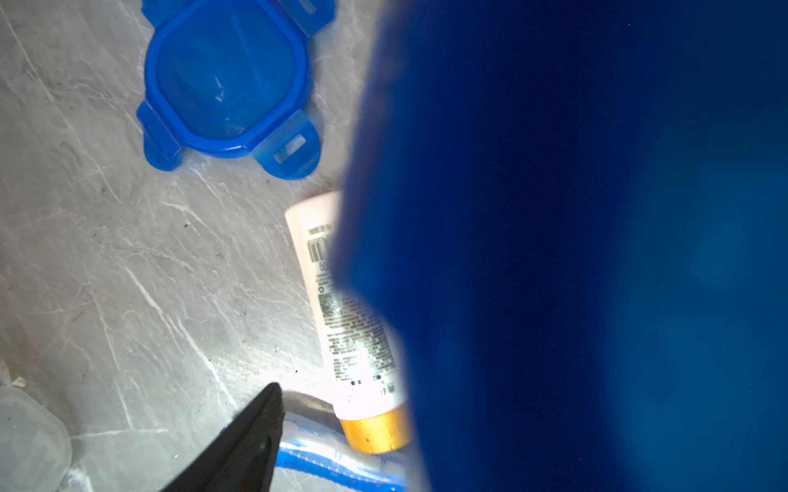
* **the blue lid side relative to gripper (left/right):** left
* **the white bottle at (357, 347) side relative to gripper (left/right):** left
* **the white bottle offset from the fingertips along pointing direction:** 0.033 metres
